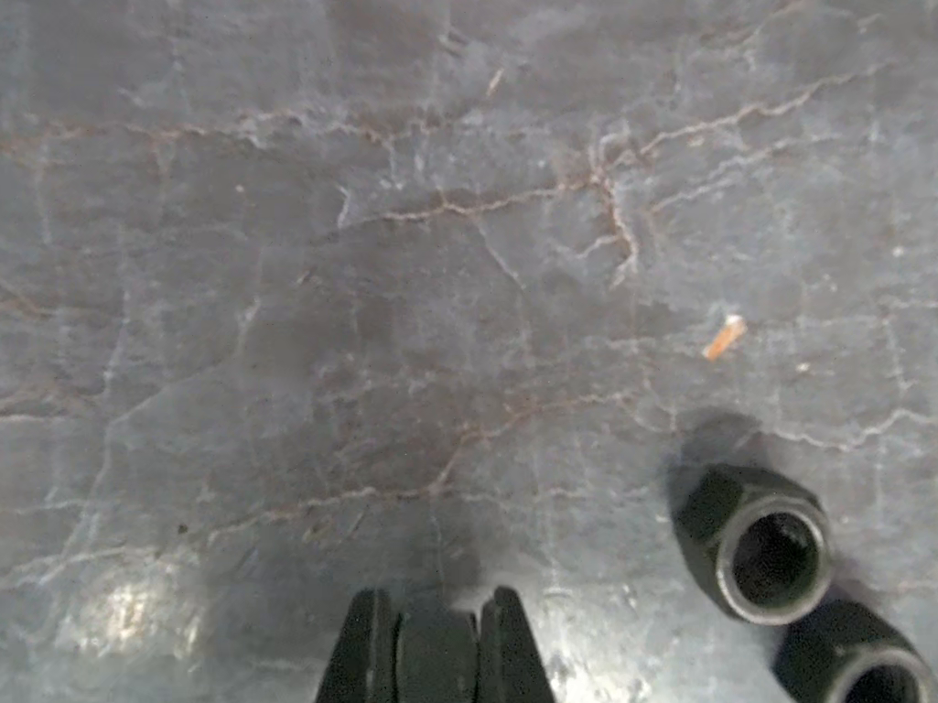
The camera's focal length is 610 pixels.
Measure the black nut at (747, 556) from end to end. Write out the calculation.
Actual size ≈ 2.1 cm
Endpoints: (717, 601), (797, 485)
Size in the image = √((797 − 717)² + (601 − 485)²) = 141 px
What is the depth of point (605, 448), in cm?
10.6
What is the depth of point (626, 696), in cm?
10.9
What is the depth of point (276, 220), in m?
0.10
